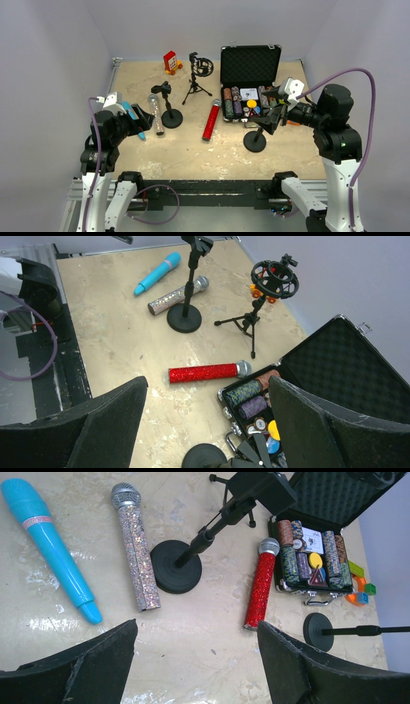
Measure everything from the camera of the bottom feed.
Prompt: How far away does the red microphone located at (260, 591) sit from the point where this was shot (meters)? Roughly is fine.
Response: That's 0.46 meters.

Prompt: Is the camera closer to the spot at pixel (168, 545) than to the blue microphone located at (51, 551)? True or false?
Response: False.

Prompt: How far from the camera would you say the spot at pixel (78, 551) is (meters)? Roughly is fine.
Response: That's 0.34 meters.

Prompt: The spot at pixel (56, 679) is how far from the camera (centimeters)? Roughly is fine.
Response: About 7 centimeters from the camera.

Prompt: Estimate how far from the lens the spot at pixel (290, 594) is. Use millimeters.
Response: The depth is 554 millimeters.

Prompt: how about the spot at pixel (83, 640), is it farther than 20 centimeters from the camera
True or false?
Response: True.

